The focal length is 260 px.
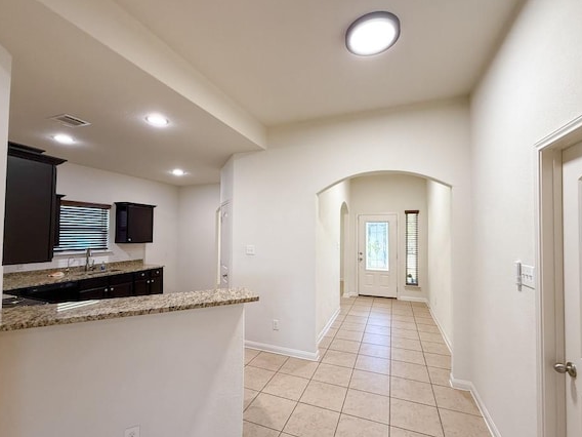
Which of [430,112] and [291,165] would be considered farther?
[291,165]

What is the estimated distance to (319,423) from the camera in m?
1.97

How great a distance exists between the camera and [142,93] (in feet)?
6.68

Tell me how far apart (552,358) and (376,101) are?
2.39 metres

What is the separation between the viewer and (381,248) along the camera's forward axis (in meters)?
6.07

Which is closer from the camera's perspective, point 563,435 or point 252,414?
point 563,435

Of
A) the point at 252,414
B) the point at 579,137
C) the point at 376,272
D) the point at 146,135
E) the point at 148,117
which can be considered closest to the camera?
the point at 579,137

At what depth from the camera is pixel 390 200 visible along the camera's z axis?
599 cm

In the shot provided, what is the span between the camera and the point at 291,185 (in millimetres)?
3195

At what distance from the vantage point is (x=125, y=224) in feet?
15.7

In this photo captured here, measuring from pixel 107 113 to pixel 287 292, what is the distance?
2.62 metres

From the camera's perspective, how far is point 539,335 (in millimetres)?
1295

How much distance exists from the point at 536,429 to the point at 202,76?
3.23m

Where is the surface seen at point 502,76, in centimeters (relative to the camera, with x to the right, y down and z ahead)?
(144, -96, 178)

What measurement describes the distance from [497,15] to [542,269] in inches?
61.4

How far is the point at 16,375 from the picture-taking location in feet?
3.73

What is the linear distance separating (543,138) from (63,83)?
9.95 ft

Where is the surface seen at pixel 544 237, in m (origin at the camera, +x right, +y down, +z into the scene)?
(1.28, 0.10, 1.30)

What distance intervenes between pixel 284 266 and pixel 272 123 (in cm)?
178

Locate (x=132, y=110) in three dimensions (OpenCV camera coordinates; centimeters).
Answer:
(-142, -96, 232)

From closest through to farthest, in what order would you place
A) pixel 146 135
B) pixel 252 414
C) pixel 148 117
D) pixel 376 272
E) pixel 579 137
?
pixel 579 137 < pixel 252 414 < pixel 148 117 < pixel 146 135 < pixel 376 272

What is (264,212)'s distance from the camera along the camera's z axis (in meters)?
3.31

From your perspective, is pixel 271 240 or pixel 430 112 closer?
pixel 430 112
